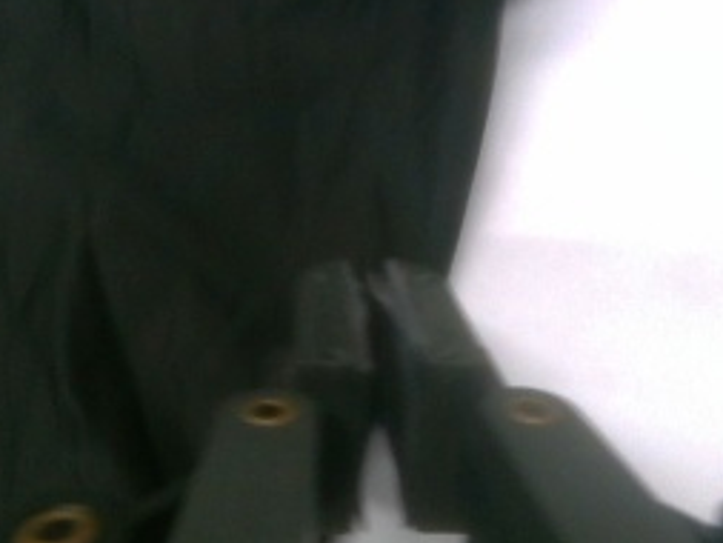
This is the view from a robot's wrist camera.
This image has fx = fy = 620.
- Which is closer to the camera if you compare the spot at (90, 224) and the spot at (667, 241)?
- The spot at (667, 241).
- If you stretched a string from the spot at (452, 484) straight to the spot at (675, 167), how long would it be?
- About 94 mm.
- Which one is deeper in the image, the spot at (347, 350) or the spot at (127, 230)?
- The spot at (127, 230).
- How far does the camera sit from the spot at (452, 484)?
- About 79 mm.
